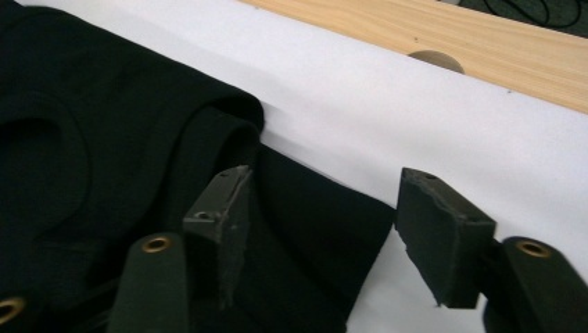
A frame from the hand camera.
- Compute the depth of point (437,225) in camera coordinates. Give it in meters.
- 0.077m from the camera.
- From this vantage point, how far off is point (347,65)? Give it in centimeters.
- Depth: 21.3cm.
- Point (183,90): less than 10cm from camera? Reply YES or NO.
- NO
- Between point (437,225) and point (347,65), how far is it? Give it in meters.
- Looks like 0.161m.
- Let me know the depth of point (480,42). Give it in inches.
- I'd say 9.5in.
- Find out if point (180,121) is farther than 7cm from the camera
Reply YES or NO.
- YES
